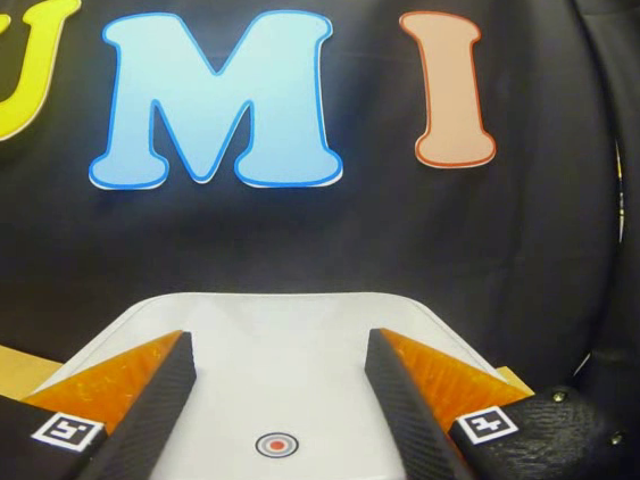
how about the point at [111, 0], is it farther than 30 inches from the camera
A. Yes
B. No
=> B
From this vantage point, how far off is the point at [188, 74]?
A. 16.2 inches
B. 7.6 inches
=> A
Compare the depth of the point at [143, 266] and the point at [130, 431]; which is closer to the camera?
A. the point at [130, 431]
B. the point at [143, 266]
=> A
